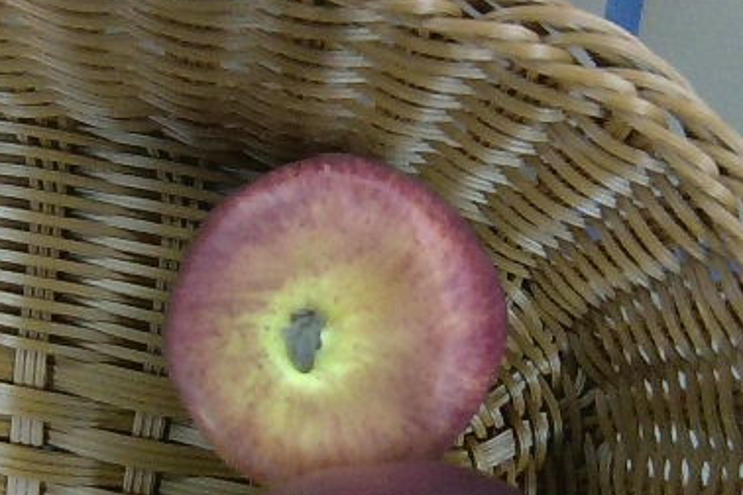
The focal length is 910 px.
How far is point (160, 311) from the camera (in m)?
0.245
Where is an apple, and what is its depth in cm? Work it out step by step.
Location: (339, 307)
Endpoints: (165, 341), (501, 286)
Size in the image = sqrt((501 - 165)^2 + (341 - 286)^2) = 340 px
Real size: about 6.9 cm
Depth = focal length * real size / size in the image = 910 * 6.9 / 340 = 18.5 cm
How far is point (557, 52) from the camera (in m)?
0.187
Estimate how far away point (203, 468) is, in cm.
24.8
